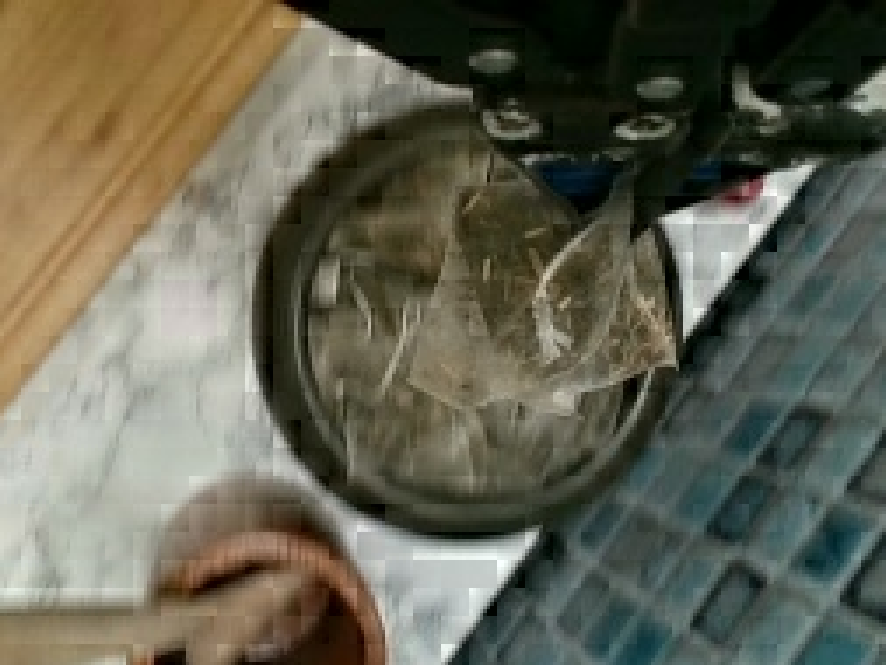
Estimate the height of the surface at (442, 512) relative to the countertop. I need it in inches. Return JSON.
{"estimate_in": 5.6}

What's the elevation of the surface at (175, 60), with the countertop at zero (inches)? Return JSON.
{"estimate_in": 0.7}

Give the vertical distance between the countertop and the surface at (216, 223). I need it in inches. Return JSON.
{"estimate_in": 0.0}

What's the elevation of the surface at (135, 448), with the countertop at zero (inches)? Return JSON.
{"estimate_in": 0.0}

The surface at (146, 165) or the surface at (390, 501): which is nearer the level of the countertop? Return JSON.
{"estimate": "surface at (146, 165)"}

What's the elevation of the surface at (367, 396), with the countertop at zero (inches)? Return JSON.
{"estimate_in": 5.8}

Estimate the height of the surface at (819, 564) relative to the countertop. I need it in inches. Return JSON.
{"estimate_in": 7.5}

